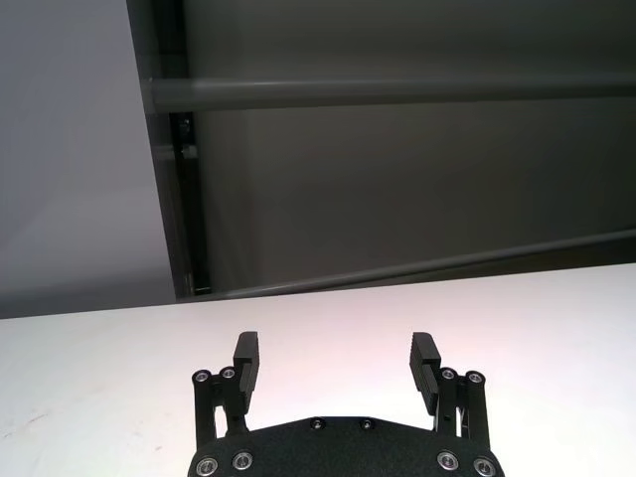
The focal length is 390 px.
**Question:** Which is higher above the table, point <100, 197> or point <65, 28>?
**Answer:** point <65, 28>

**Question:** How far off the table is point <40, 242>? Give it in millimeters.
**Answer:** 71 millimetres

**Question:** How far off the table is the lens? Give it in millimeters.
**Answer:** 216 millimetres

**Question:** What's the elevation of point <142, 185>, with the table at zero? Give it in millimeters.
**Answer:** 128 millimetres

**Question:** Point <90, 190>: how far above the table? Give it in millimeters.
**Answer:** 127 millimetres

